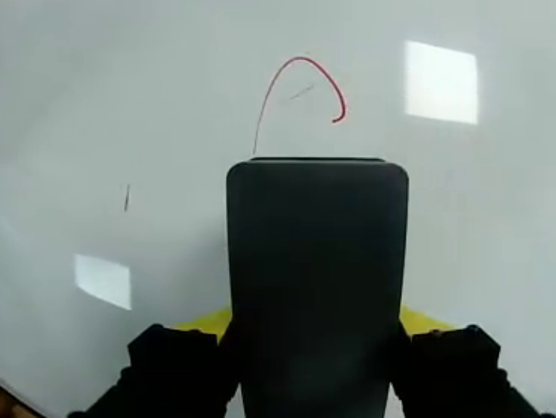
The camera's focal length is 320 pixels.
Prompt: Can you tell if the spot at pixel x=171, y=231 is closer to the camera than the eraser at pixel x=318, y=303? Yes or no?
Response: No.

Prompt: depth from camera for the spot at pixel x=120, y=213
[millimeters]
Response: I'd estimate 188 millimeters.

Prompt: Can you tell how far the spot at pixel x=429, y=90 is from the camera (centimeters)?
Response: Close to 16.5 centimeters.

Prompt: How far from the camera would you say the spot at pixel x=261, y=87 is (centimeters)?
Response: Roughly 17.5 centimeters.

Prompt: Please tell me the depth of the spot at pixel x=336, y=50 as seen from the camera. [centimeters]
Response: Around 16.9 centimeters.

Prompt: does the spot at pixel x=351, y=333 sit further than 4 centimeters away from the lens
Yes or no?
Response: Yes.

